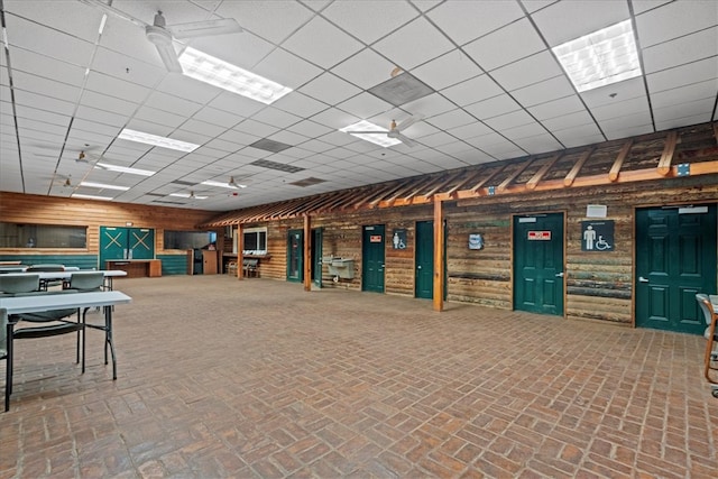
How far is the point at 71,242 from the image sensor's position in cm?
1316

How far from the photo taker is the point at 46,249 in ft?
40.8

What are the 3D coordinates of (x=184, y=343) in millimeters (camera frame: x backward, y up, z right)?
(-4660, -1431, -2393)

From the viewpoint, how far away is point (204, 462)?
6.90 ft

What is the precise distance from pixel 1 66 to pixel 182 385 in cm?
377

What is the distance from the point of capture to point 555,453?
7.36ft

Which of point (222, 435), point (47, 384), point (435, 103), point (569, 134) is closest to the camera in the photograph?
point (222, 435)

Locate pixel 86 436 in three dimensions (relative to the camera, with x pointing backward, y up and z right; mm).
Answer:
(-2379, -1383, -1905)

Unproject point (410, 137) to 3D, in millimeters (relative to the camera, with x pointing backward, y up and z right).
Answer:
(-5746, 1727, 863)

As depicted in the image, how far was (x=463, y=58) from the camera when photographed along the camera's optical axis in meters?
3.38

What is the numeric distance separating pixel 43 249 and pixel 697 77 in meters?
17.6

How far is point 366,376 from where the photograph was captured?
3535mm

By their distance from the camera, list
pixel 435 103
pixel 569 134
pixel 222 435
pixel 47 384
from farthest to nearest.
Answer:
pixel 569 134 > pixel 435 103 > pixel 47 384 > pixel 222 435

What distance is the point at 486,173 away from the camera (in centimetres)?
720

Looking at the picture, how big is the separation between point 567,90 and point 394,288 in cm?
644

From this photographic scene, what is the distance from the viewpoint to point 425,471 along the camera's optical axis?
2049mm

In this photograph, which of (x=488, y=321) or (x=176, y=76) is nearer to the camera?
(x=176, y=76)

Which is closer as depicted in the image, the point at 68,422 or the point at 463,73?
the point at 68,422

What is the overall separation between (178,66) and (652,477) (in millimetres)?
4666

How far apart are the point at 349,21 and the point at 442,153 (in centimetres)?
417

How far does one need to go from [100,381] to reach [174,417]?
1303mm

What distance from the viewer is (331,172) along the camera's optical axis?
830 centimetres

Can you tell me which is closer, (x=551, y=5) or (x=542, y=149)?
(x=551, y=5)
